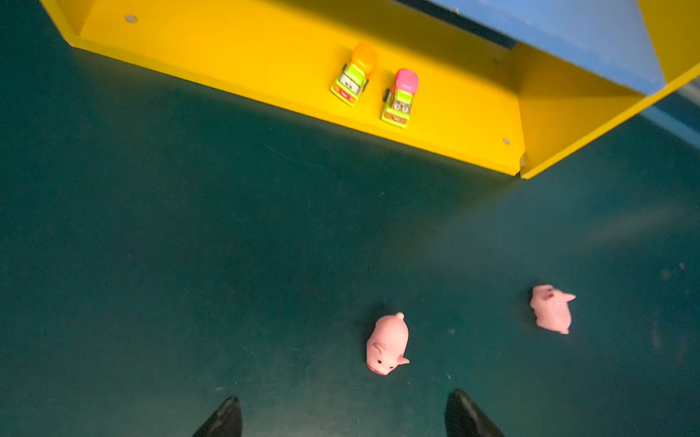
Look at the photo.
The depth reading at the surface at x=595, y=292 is 34.9 cm.
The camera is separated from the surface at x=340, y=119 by 30.3 cm.
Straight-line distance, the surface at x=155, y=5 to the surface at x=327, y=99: 17.5 cm.
